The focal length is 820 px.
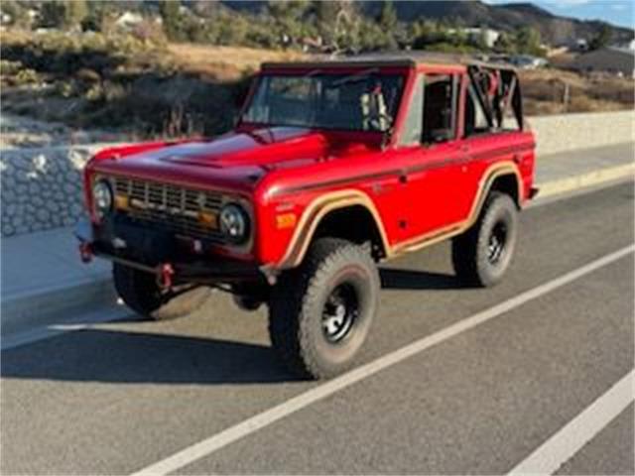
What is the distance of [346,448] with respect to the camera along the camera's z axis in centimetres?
413

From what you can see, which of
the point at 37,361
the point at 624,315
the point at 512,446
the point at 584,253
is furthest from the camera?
the point at 584,253

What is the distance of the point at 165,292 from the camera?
18.6 feet

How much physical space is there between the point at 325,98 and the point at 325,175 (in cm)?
135

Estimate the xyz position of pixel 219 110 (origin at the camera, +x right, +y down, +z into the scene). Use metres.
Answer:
(-4.03, -5.26, 33.62)

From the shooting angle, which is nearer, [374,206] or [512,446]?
[512,446]

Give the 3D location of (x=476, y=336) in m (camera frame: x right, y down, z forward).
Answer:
(1.14, 0.71, 5.84)

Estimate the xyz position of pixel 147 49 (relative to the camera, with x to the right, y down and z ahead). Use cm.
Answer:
(-1224, -1359, 5862)

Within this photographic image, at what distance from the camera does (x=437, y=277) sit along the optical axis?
7.37 meters

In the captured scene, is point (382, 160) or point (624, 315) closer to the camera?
point (382, 160)

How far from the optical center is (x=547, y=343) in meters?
5.74

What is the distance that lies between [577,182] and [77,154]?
28.2ft

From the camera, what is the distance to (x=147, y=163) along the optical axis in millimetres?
5219

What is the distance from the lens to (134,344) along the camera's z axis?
555 centimetres

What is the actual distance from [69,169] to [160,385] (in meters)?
3.80

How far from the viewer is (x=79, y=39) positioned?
6812cm

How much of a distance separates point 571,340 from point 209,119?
25227mm

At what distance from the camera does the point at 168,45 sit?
68.4 meters

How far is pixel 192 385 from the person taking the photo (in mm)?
4883

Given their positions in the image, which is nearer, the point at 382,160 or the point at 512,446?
the point at 512,446

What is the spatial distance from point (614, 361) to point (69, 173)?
209 inches

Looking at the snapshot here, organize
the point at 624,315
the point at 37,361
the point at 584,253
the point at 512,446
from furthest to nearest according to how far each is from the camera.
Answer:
the point at 584,253
the point at 624,315
the point at 37,361
the point at 512,446

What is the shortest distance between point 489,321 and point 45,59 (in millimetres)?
59635
